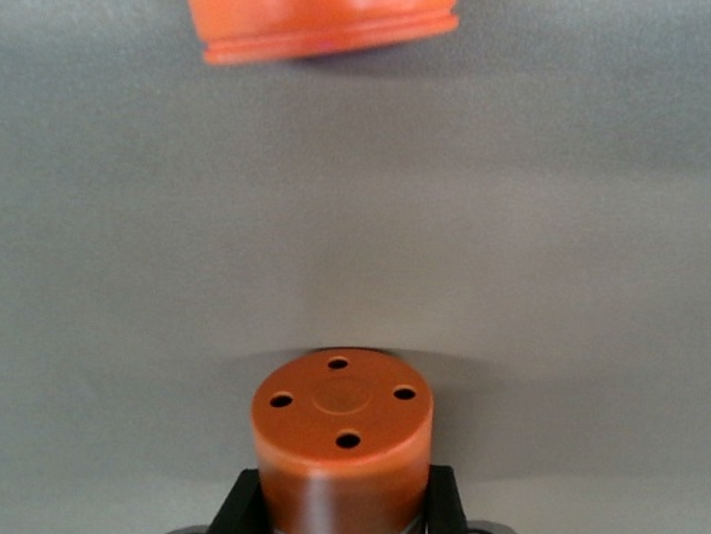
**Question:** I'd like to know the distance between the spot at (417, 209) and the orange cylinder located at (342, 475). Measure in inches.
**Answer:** 2.5 inches

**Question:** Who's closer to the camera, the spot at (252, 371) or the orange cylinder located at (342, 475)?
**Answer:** The orange cylinder located at (342, 475)

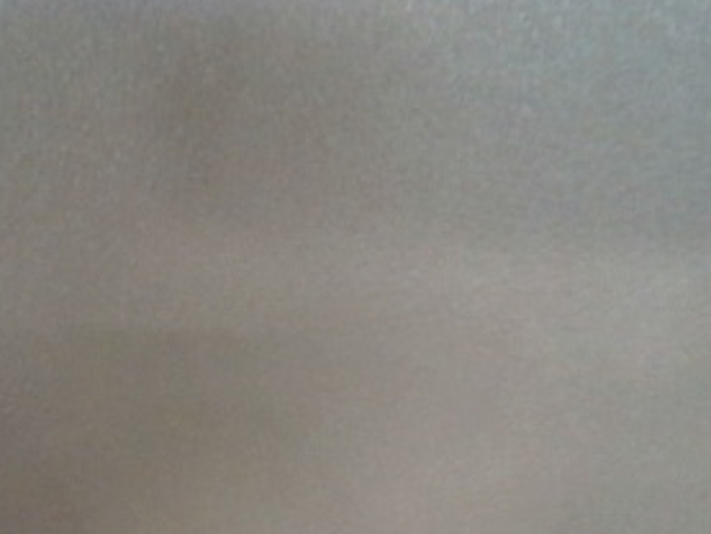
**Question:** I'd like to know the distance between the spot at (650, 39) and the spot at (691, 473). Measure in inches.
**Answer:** 2.3 inches

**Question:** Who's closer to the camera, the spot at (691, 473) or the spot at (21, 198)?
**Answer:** The spot at (21, 198)

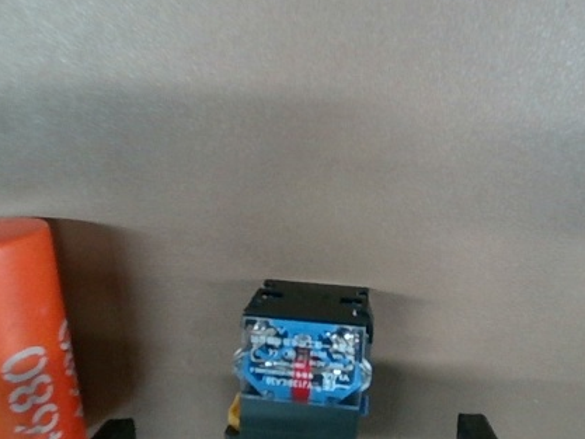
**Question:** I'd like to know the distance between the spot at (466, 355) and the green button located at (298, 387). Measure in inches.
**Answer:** 2.2 inches

